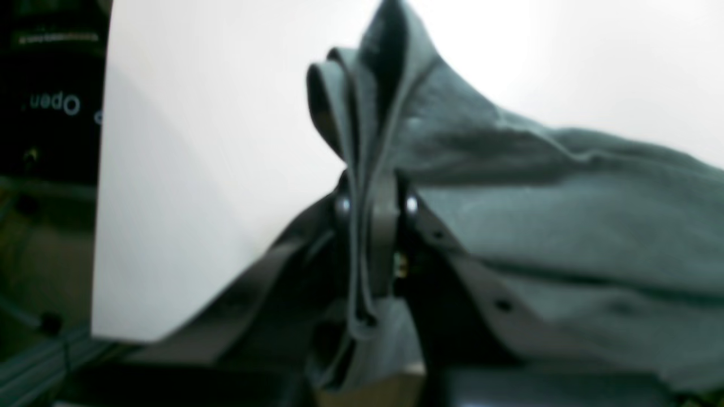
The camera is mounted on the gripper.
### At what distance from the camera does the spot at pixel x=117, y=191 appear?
It's roughly 215 mm from the lens.

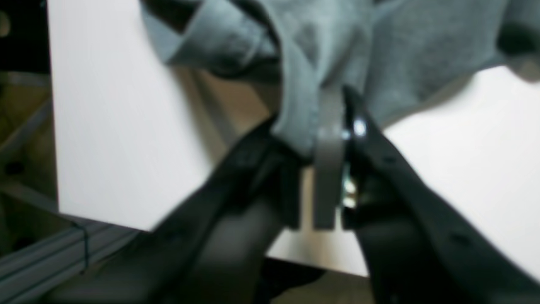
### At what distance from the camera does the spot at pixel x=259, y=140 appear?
It's roughly 96 mm from the lens.

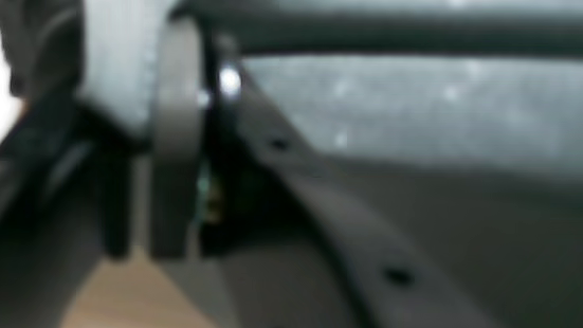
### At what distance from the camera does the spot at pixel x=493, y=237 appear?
It's roughly 211 mm from the lens.

